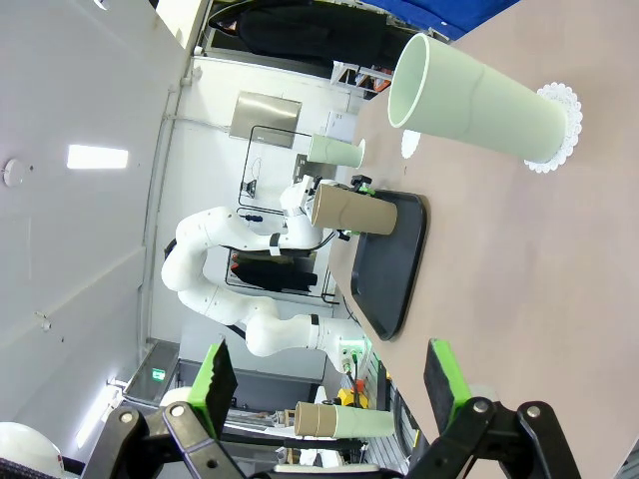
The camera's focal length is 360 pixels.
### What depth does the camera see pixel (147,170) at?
3.70 meters

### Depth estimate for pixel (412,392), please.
0.50 meters

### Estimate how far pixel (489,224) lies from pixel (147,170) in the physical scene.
4.05 meters

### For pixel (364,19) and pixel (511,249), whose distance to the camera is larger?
pixel (364,19)

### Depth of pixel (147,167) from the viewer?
3.69 meters

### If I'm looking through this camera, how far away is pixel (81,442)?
2.52 meters

